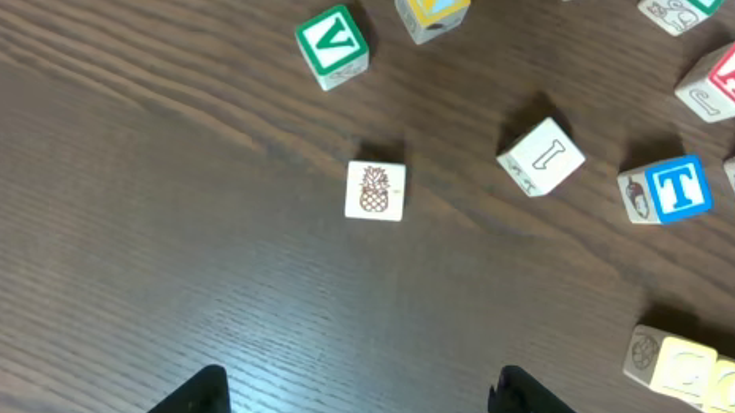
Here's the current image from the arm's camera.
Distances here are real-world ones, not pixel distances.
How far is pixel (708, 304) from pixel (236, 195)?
0.283 m

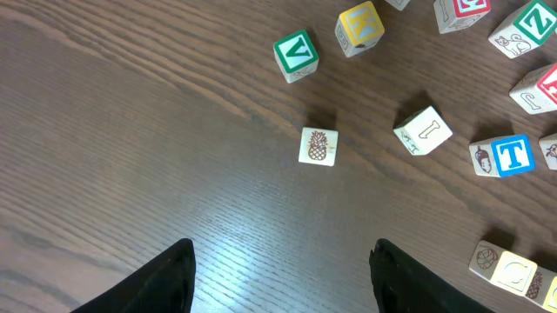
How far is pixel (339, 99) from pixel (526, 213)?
0.201 m

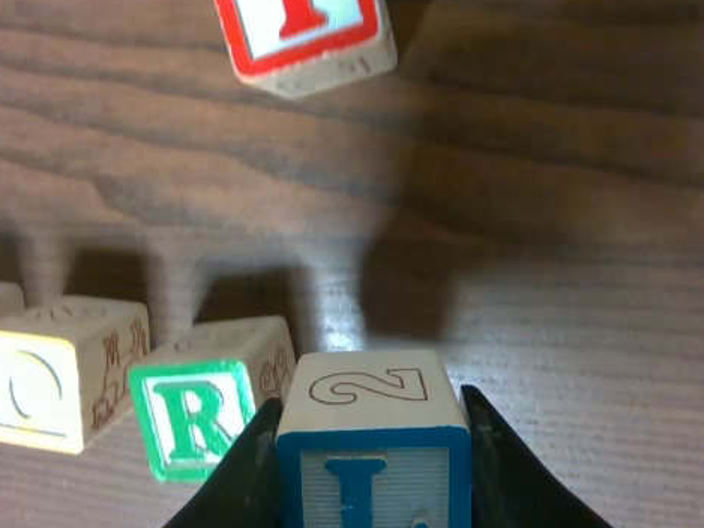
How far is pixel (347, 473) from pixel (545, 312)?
0.070 m

